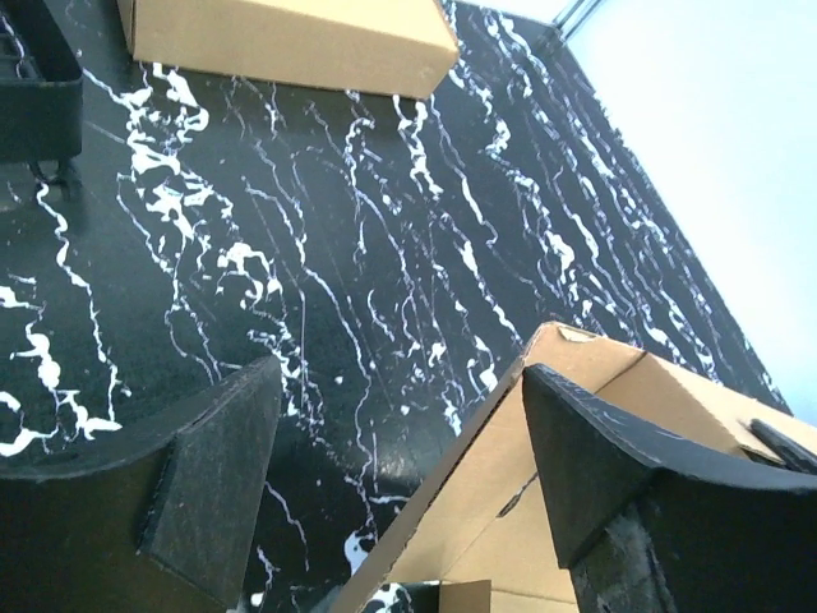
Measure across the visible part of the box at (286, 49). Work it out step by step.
Actual size: about 26.0 cm
Edge pixels: (129, 49), (457, 49)
Apparent size = 457 - 129 = 328 px
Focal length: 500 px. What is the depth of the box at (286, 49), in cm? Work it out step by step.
Depth = focal length * actual size / apparent size = 500 * 26.0 / 328 = 39.6 cm
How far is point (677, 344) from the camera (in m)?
0.53
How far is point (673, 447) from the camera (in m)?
0.08
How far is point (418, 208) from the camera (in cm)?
41.8
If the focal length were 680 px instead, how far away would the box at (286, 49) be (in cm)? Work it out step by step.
Depth = focal length * actual size / apparent size = 680 * 26.0 / 328 = 53.9 cm
